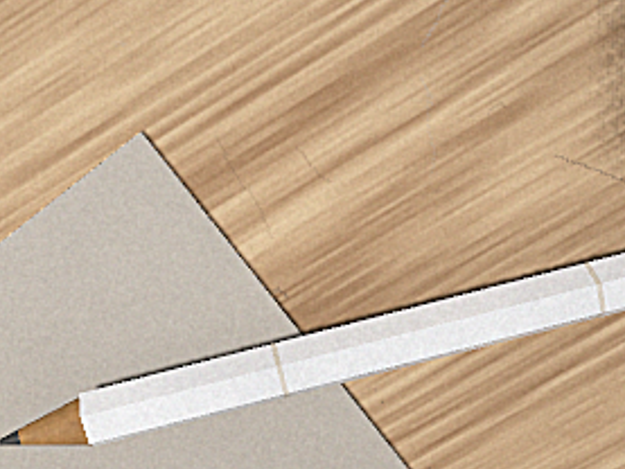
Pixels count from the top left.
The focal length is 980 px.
What is the depth value of the pencil at [499, 314]?
Answer: 13.5 centimetres
Taking depth into account, what's the distance between the pencil at [499, 314] and the spot at [7, 391]?
Answer: 7.0 centimetres
Work out how far the spot at [7, 391] is from the camera's viewpoint.
Answer: 13.7 centimetres
How far is the spot at [371, 154] from where the picture was taken?
Answer: 13.7 centimetres
Tell me how far it is between the spot at [375, 303] and the spot at [452, 289].
Answer: 1.1 centimetres
